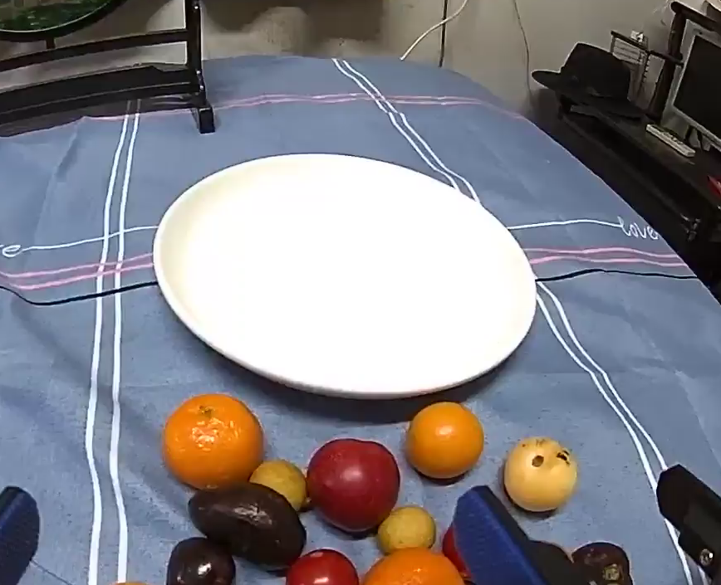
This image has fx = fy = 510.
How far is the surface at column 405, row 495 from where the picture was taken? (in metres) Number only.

0.236

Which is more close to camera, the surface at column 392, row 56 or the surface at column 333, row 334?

surface at column 333, row 334

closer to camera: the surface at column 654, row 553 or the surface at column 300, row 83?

surface at column 654, row 553

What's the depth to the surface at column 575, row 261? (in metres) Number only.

0.406

